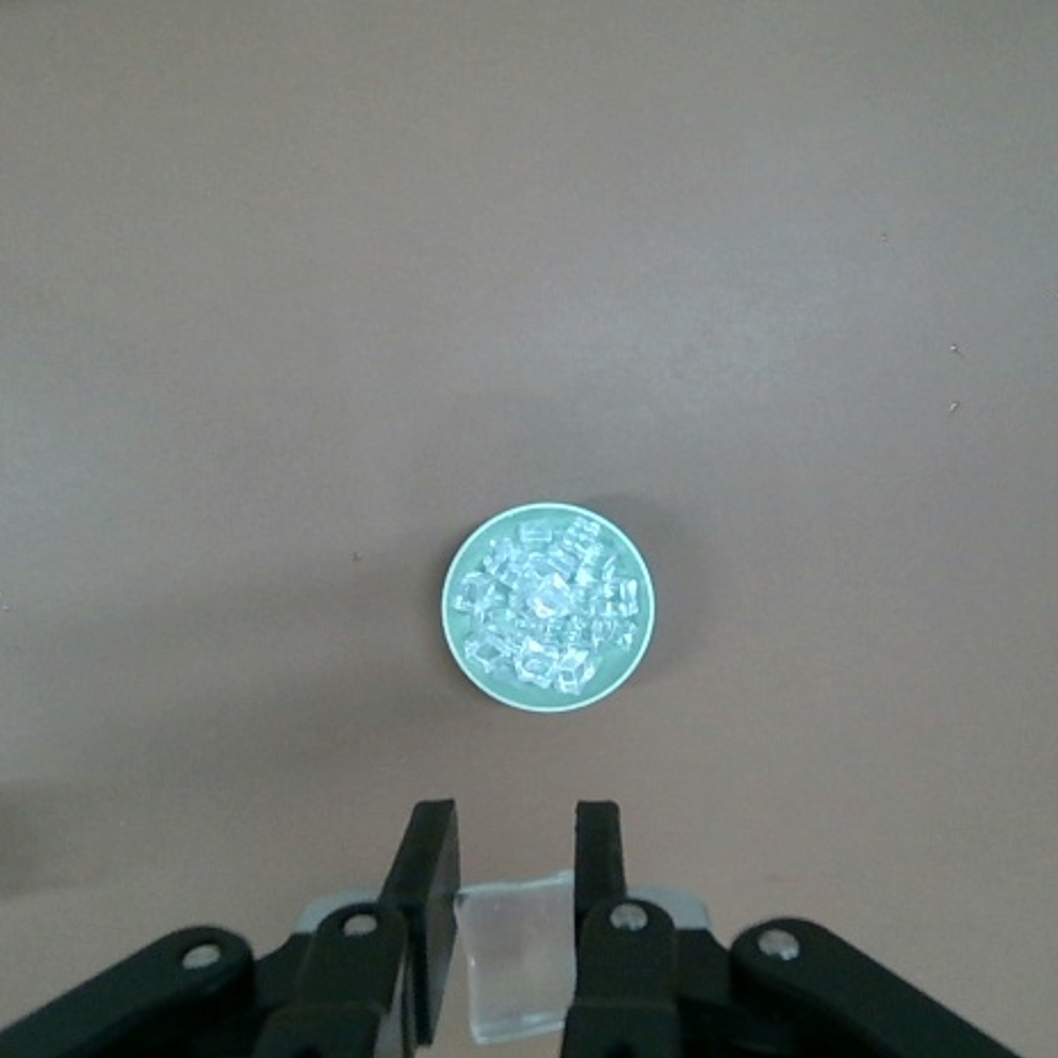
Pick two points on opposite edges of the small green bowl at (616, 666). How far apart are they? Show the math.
True size ≈ 13.5 cm
Opposite edges: (548, 502), (548, 712)
Apparent size = 712 - 502 = 210 px
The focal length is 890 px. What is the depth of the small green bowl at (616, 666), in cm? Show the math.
Depth = focal length · true size / apparent size = 890 · 13.5 / 210 = 57.2 cm
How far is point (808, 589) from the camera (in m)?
0.611
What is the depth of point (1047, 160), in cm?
58.1
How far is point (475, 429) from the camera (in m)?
0.596
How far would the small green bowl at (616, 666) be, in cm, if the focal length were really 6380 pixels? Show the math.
Depth = focal length · true size / apparent size = 6380 · 13.5 / 210 = 410.1 cm
